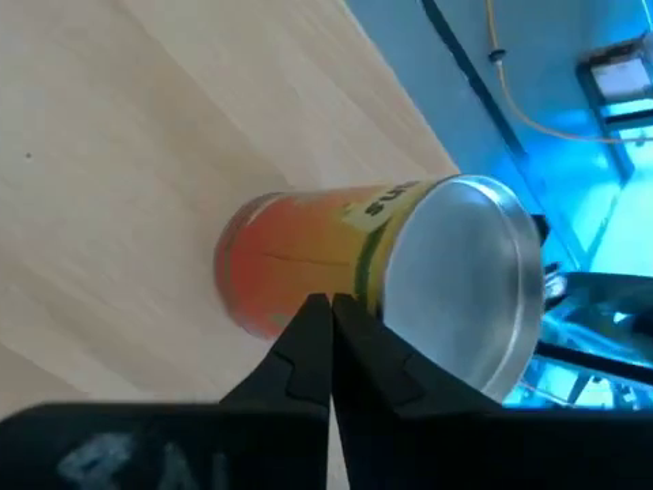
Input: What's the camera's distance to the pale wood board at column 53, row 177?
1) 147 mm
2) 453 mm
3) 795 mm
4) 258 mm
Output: 1) 147 mm
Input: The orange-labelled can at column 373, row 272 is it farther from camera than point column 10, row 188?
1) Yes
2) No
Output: 2) No
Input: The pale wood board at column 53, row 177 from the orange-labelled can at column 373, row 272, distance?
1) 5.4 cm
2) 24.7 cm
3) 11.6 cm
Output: 3) 11.6 cm
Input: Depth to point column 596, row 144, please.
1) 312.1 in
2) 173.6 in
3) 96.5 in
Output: 3) 96.5 in
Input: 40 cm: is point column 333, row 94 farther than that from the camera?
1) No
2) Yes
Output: 1) No
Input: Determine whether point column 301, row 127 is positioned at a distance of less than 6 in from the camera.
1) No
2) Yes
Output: 1) No
